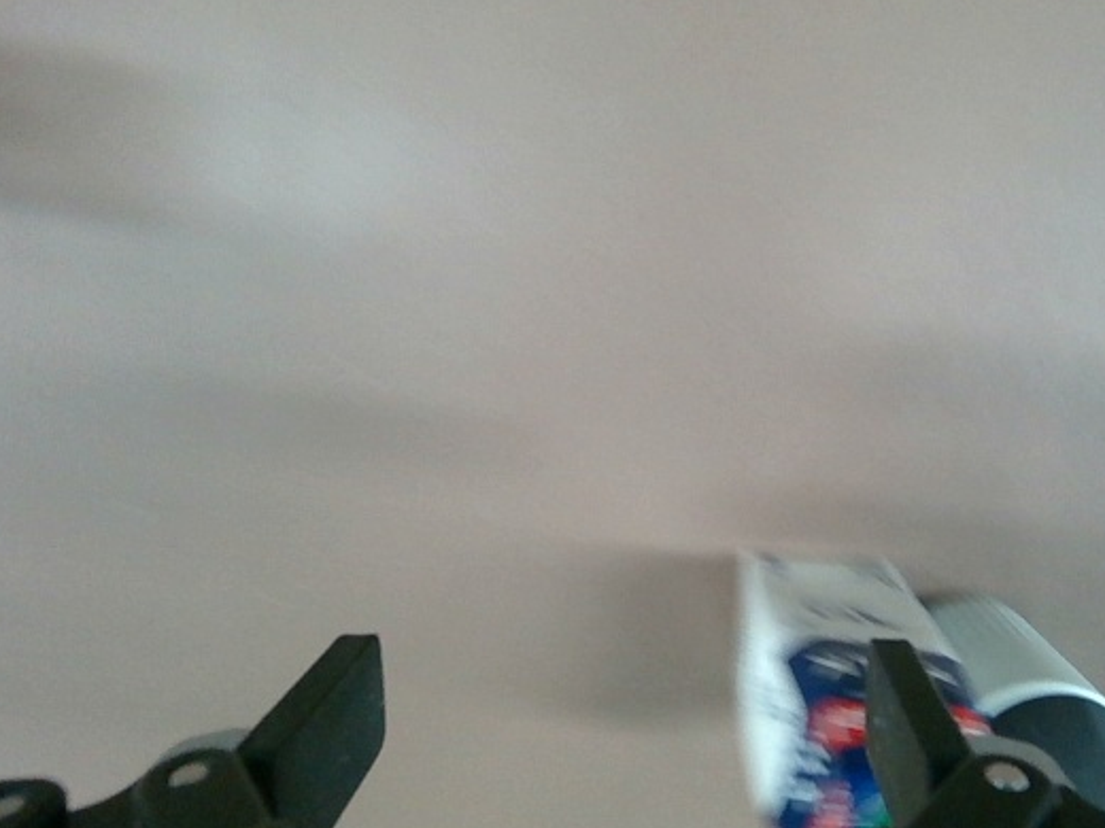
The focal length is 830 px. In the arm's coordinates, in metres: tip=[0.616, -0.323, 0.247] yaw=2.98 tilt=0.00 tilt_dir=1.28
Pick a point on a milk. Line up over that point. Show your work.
Milk: pixel (819, 750)
Spot straight below the gripper: (656, 457)
Gap right in the image ≈ 0.057 m
Gap up in the image ≈ -0.076 m
Image right, in the arm's axes = (cos(yaw), sin(yaw)) = (cos(2.98), sin(2.98)) = (-0.987, 0.161)
Image up, in the arm's axes = (-sin(yaw), cos(yaw)) = (-0.161, -0.987)
Move = gap right × image right + gap up × image up = 0.057 × (-0.987, 0.161) + (-0.076) × (-0.161, -0.987) = (-0.044, 0.084) m
New position = tip + move = (0.616, -0.323) + (-0.044, 0.084) = (0.572, -0.239) m
Distance to move = √((-0.044)² + 0.084²) = 0.095 m
Lined up to begin with (within 0.02 m)? 0.095 ≥ 0.02, so no
